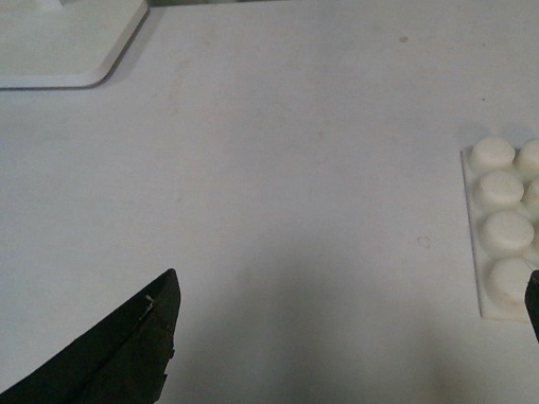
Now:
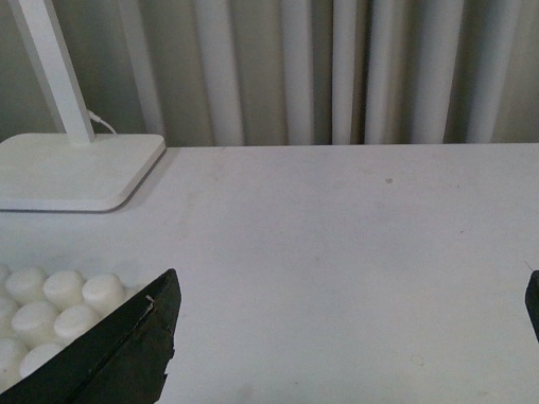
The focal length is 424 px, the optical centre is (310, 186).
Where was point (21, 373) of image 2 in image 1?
[16, 267]
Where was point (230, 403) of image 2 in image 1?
[230, 289]
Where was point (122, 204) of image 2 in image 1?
[105, 77]
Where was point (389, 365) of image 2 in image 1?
[395, 248]
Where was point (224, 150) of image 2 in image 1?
[215, 7]
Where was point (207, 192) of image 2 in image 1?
[198, 60]
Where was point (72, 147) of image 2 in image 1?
[42, 12]
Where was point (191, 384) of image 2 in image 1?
[190, 270]
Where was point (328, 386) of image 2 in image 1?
[330, 271]
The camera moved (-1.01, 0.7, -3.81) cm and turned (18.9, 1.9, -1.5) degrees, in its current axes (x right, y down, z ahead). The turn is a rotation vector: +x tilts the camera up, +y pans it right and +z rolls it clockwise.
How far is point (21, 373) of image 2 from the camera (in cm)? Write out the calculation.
Same point in image 1: (16, 267)
Lens distortion: small
With the camera's turn undone = (16, 267) rotated by (-18.9, -1.9, 1.5) degrees = (-50, 423)
Disparity in x = -50 - 21 = -71 px
Pixels from centre = -50 - 310 = -360 px
Depth = (focal length · move right - pixels from centre · move ahead) / disparity = (424 · (-1.01) - (-360) · (-3.81)) / (-71) = (-428.24 - 1371.6) / (-71) = -1799.84 / (-71) = 25.3 cm
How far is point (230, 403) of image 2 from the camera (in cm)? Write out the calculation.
Same point in image 1: (230, 289)
Lens distortion: small
With the camera's turn undone = (230, 289) rotated by (-18.9, -1.9, 1.5) degrees = (197, 455)
Disparity in y = 455 - 403 = 52 px
Pixels from centre = 455 - 186 = 269 px
Depth = (focal length · move down - pixels from centre · move ahead) / disparity = (424 · 0.7 - 269 · (-3.81)) / 52 = (296.8 - (-1024.89)) / 52 = 1321.69 / 52 = 25.4 cm
